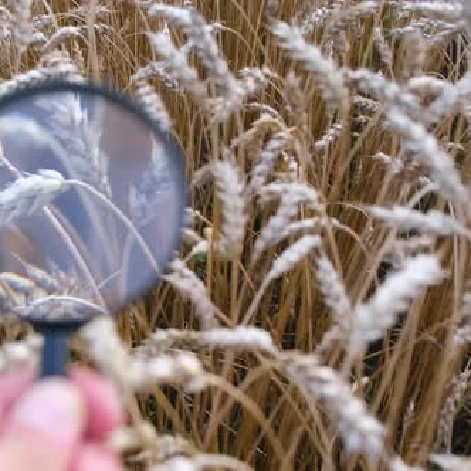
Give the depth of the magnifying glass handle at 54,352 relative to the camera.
As far as I can tell, the magnifying glass handle at 54,352 is 0.341 metres from the camera.

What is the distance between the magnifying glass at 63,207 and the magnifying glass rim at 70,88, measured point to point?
Going straight from the magnifying glass at 63,207 to the magnifying glass rim at 70,88 covers 0.068 metres.

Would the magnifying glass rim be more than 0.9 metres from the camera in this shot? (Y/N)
N

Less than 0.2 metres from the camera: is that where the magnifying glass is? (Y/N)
N

